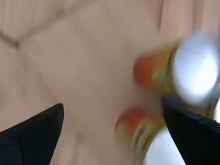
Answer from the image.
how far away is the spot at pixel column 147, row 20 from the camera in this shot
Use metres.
0.240 m
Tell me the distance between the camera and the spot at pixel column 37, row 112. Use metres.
0.242 m
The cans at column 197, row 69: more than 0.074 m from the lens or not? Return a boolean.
true
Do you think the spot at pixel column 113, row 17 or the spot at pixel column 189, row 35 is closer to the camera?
the spot at pixel column 113, row 17
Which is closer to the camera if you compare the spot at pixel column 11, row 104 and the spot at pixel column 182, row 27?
the spot at pixel column 11, row 104
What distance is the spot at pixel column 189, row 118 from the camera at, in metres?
0.082 m
